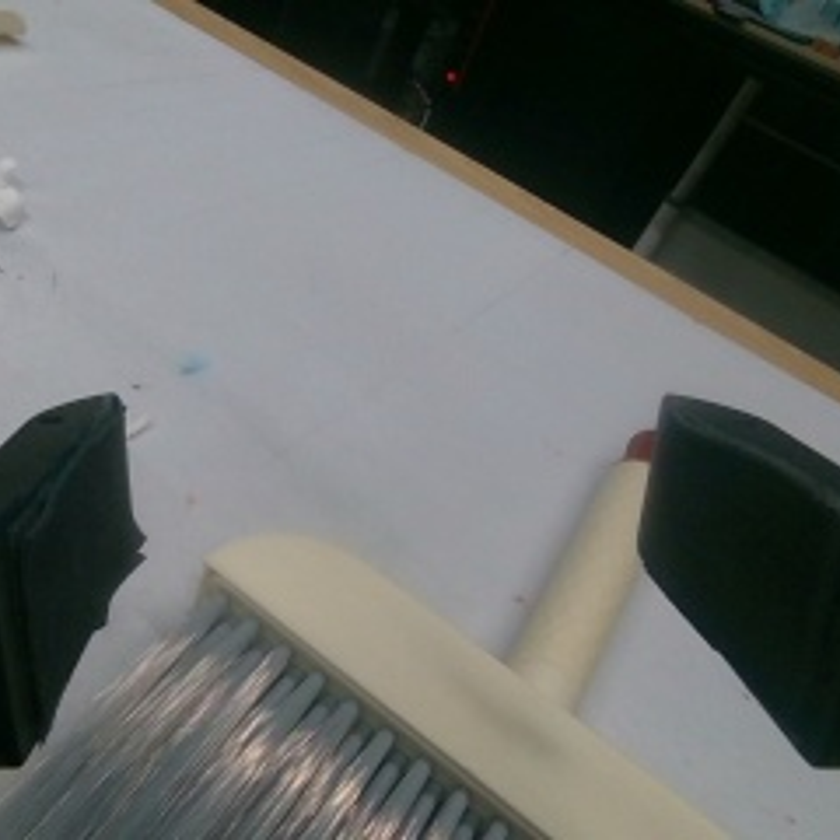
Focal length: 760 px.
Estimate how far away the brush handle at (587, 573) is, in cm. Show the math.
True size ≈ 2.1 cm
Opposite edges: (562, 561), (624, 593)
Apparent size = √((624 − 562)² + (593 − 561)²) = 70 px
Depth = focal length × true size ÷ apparent size = 760 × 2.1 ÷ 70 = 22.8 cm
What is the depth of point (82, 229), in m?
0.302
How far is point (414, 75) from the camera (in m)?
1.898
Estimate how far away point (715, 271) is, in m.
1.551
